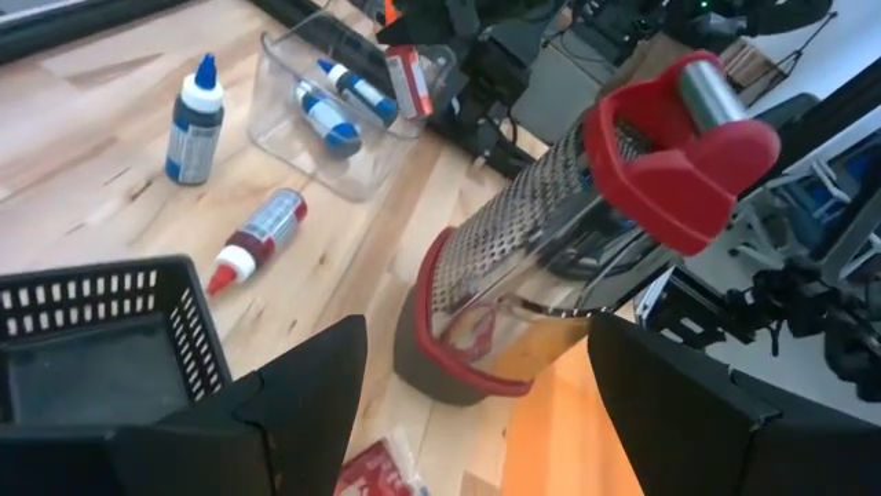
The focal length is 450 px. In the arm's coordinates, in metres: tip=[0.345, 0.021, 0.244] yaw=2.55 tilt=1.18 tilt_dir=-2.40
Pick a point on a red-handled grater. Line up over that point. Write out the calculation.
Red-handled grater: pixel (551, 262)
Going straight down, the gripper lands: below the picture
Offset right in the picture ≈ 0.107 m
Offset up in the picture ≈ 0.130 m
Picture right, in the arm's axes = (cos(yaw), sin(yaw)) = (cos(2.55), sin(2.55)) = (-0.830, 0.558)
Picture up, in the arm's axes = (-sin(yaw), cos(yaw)) = (-0.558, -0.830)
Move = offset right · picture right + offset up · picture up = 0.107 · (-0.830, 0.558) + 0.130 · (-0.558, -0.830) = (-0.161, -0.048) m
Goal = tip + move = (0.345, 0.021) + (-0.161, -0.048) = (0.184, -0.027) m
Distance to move = √((-0.161)² + (-0.048)²) = 0.168 m
Lined up before the move (within 0.02 m)? 0.168 ≥ 0.02, so no
